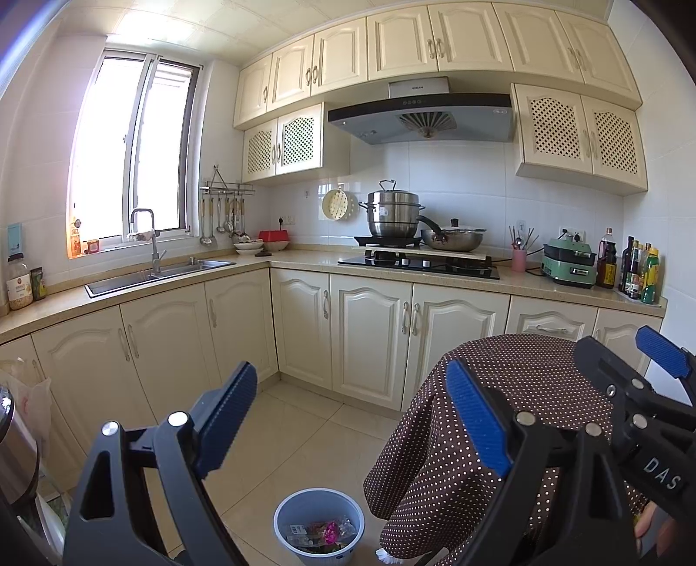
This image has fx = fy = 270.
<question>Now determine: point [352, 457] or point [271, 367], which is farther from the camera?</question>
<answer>Point [271, 367]</answer>
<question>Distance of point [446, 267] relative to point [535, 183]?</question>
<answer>Approximately 79.2 centimeters</answer>
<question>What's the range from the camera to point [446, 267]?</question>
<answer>Approximately 118.4 centimeters</answer>
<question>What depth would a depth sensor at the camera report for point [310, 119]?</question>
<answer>Approximately 142.3 centimeters</answer>
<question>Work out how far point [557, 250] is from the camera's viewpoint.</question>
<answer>Approximately 90.3 centimeters</answer>
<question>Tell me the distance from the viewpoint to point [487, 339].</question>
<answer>Approximately 63.5 centimeters</answer>
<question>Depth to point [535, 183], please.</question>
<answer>Approximately 116.9 centimeters</answer>
